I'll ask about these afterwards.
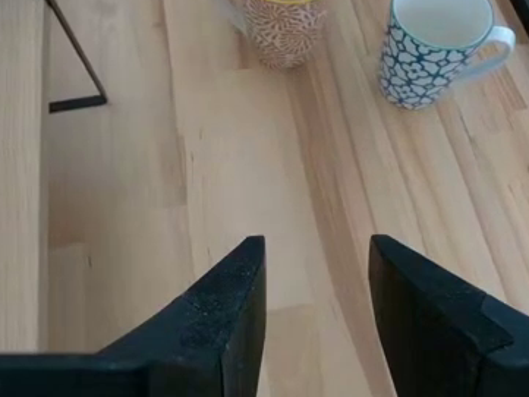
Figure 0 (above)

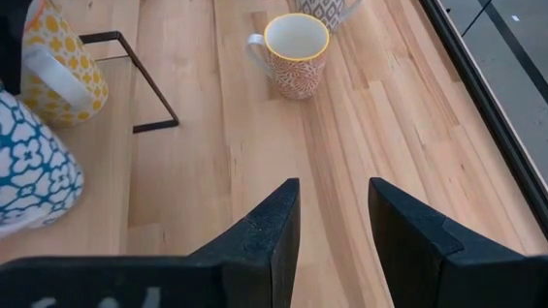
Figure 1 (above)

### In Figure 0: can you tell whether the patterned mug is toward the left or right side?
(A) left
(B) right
B

